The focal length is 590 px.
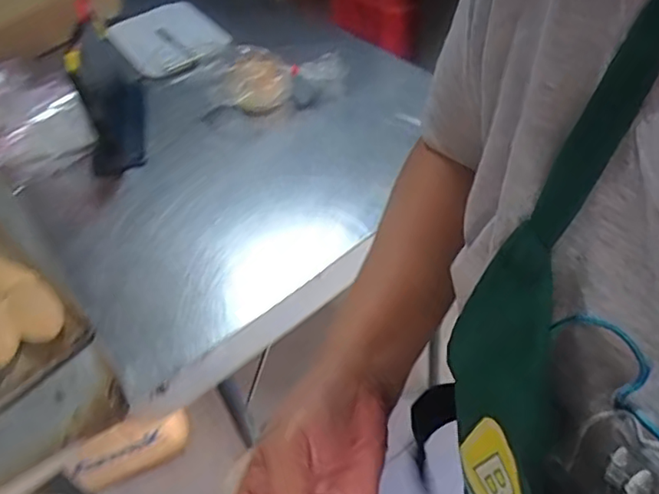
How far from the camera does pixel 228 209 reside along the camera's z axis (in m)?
0.717

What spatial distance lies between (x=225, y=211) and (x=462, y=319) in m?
0.473

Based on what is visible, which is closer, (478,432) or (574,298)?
(574,298)

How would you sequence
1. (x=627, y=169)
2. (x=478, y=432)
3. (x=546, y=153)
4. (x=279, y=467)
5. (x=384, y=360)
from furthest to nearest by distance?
(x=384, y=360) → (x=279, y=467) → (x=478, y=432) → (x=546, y=153) → (x=627, y=169)

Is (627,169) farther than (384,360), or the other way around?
(384,360)

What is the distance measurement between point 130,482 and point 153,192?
0.715 meters

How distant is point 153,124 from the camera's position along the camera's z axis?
0.842 meters

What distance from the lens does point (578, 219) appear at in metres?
0.219

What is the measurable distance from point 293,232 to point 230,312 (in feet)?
0.432

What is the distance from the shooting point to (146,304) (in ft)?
2.045

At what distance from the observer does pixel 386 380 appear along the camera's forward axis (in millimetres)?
350

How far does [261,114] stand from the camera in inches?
33.90

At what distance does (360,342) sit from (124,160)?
56.0 centimetres

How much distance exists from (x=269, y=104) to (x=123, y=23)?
0.440 m

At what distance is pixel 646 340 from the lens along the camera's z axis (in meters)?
0.203

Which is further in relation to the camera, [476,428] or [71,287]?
[71,287]

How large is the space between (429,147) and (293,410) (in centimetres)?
20.1

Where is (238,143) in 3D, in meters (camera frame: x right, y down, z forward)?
(-0.127, -0.145, 0.818)

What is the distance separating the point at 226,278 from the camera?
2.063ft

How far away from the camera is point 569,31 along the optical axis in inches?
8.81

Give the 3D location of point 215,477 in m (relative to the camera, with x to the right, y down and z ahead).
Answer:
(-0.211, 0.426, 1.083)

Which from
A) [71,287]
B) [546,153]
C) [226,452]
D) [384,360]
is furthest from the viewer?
[226,452]

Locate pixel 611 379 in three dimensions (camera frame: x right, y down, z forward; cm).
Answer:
(10.3, 4.8, 21.4)
